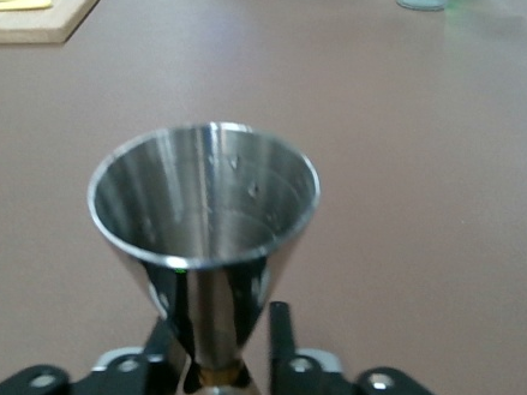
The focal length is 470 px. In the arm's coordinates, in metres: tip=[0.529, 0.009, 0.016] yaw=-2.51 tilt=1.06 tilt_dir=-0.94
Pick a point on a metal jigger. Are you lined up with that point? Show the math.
Metal jigger: pixel (202, 208)
Going straight down, the gripper lands at: (227, 328)
Error right in the image ≈ -0.004 m
Error up in the image ≈ -0.002 m
Image right, in the arm's axes = (cos(yaw), sin(yaw)) = (cos(-2.51), sin(-2.51)) = (-0.807, -0.590)
Image up, in the arm's axes = (-sin(yaw), cos(yaw)) = (0.590, -0.807)
Move = error right × image right + error up × image up = -0.004 × (-0.807, -0.590) + (-0.002) × (0.590, -0.807) = (0.002, 0.004) m
Goal = tip + move = (0.529, 0.009) + (0.002, 0.004) = (0.531, 0.013) m
Distance to move = √(0.002² + 0.004²) = 0.004 m
Lined up (within 0.02 m)? 0.004 < 0.02, so yes
